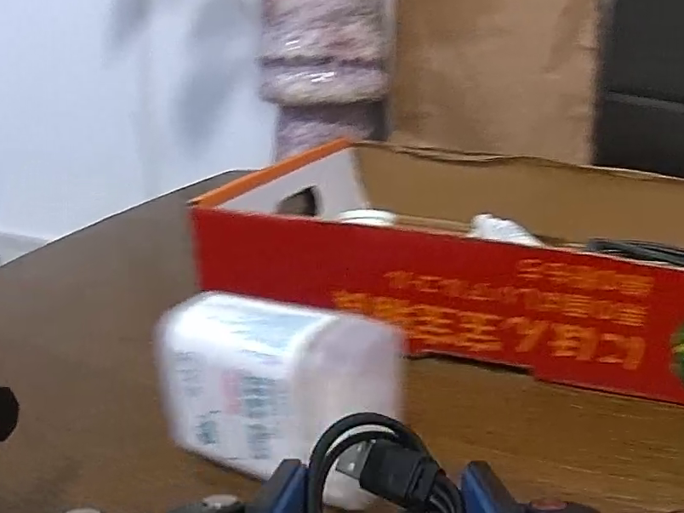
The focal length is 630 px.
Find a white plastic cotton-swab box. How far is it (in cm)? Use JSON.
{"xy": [258, 378], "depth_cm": 21.0}
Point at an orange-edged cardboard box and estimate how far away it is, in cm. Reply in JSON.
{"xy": [561, 312], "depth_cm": 29.1}
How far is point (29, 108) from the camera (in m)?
0.911
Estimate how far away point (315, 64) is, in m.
0.567
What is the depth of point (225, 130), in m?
0.783
